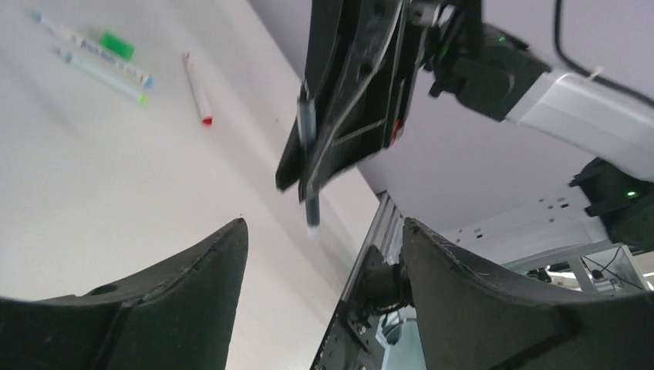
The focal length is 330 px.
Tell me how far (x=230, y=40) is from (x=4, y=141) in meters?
0.384

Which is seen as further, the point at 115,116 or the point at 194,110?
the point at 194,110

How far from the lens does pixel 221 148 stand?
17.25 inches

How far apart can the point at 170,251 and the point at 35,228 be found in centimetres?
10.5

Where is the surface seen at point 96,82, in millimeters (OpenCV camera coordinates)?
(-237, -106, 335)

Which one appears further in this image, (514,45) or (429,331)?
(514,45)

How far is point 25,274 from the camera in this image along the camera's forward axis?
232 millimetres

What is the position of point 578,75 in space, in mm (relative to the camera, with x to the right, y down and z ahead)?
(213, -94, 280)

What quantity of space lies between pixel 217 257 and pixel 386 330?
0.519 m

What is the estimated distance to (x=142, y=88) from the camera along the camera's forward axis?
37.6 centimetres

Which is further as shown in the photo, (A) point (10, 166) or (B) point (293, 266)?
(B) point (293, 266)

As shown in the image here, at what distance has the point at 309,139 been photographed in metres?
0.186

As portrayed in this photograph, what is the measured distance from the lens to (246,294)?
1.222 ft

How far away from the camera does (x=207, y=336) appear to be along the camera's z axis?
3.94 inches

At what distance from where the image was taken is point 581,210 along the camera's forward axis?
1.238 feet

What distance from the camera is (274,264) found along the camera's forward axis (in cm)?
42.6

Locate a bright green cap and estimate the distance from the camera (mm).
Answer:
(117, 45), 361 mm

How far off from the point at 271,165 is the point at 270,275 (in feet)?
0.570
